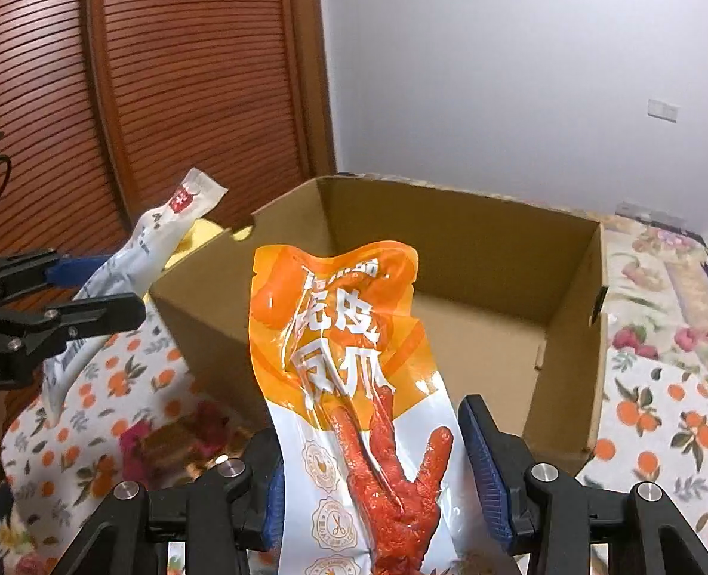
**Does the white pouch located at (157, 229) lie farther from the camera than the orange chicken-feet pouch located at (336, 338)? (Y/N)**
Y

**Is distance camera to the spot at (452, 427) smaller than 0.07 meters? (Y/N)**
N

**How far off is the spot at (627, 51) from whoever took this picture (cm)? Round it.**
113

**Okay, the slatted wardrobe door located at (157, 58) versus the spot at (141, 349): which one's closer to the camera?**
spot at (141, 349)

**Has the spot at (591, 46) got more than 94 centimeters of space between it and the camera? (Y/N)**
Y

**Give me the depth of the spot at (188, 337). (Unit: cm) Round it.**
25

